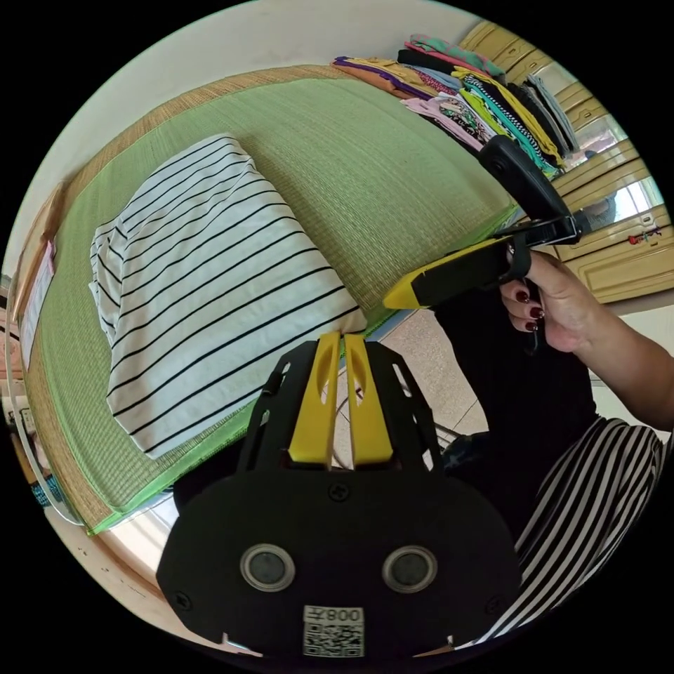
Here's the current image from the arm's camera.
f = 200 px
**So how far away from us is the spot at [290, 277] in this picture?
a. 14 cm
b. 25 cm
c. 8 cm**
b.

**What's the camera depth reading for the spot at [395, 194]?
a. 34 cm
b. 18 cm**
a.

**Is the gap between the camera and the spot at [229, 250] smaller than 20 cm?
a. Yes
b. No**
b.

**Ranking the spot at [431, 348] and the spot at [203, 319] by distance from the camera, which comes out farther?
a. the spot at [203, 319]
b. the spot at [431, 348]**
b.

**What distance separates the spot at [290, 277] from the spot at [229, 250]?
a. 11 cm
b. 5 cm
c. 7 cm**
a.

